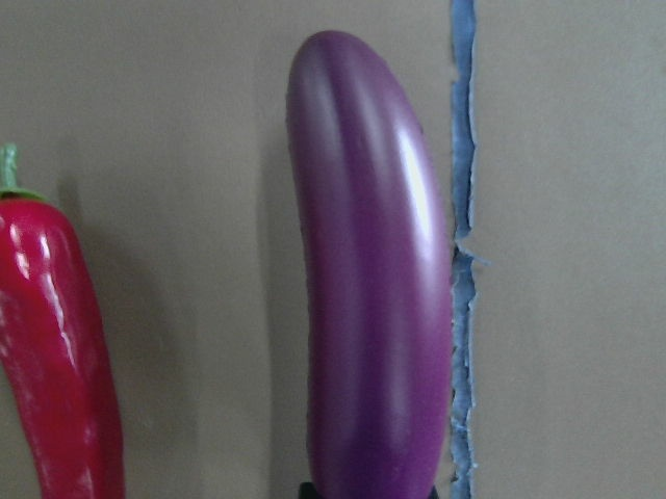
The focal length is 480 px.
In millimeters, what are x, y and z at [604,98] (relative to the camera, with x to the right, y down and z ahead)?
(103, -59, 183)

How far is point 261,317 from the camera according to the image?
17.6cm

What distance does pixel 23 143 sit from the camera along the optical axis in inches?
6.95

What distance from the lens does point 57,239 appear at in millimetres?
154

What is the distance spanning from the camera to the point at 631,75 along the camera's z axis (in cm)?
18.4

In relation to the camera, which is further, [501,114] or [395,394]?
[501,114]

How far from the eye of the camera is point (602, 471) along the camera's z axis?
17.8 cm

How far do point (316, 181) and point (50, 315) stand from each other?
9.3 centimetres

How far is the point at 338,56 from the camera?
0.135m

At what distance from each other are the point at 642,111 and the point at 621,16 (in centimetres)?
3.8

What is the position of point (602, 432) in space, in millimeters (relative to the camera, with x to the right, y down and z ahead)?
(99, 67, 178)

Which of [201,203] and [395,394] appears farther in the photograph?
[201,203]

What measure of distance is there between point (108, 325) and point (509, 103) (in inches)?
6.66

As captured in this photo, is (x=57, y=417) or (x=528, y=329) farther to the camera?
(x=528, y=329)

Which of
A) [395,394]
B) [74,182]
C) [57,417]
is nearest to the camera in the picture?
[395,394]

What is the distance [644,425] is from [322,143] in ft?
0.522

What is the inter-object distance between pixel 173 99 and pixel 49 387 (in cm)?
10.6

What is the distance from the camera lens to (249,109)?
0.588 feet

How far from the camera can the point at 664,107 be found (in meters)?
0.184

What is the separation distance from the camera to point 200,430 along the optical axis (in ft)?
0.573

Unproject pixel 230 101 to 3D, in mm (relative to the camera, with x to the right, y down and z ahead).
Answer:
(-38, -56, 179)

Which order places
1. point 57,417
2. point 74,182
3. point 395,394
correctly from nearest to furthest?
point 395,394, point 57,417, point 74,182
